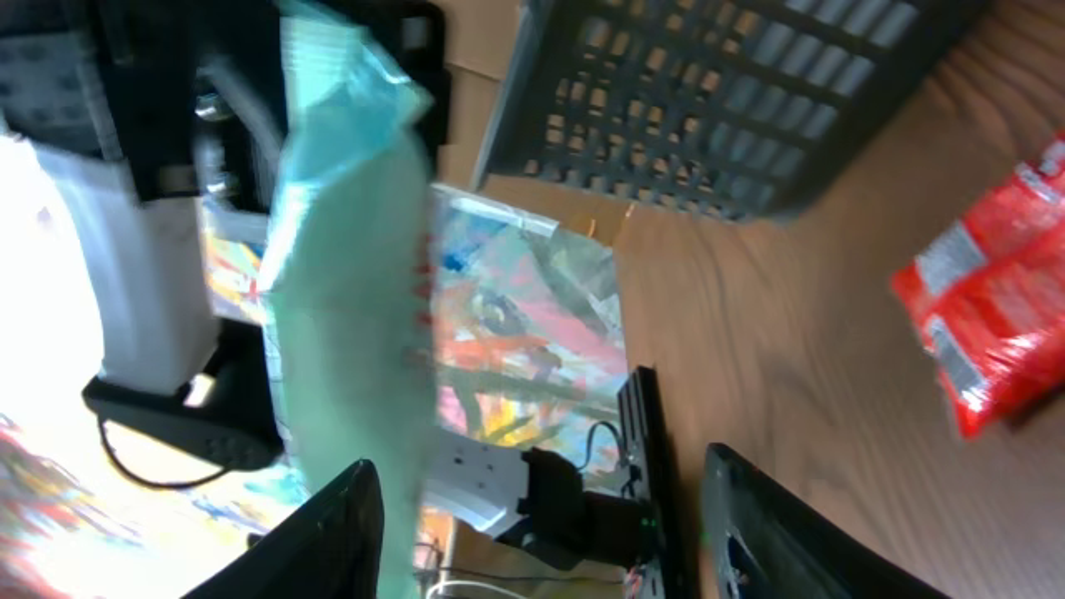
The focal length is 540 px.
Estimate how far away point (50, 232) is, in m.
1.06
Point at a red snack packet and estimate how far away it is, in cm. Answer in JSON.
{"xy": [992, 330], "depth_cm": 25.1}
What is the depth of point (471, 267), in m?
1.04
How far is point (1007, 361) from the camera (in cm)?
24.4
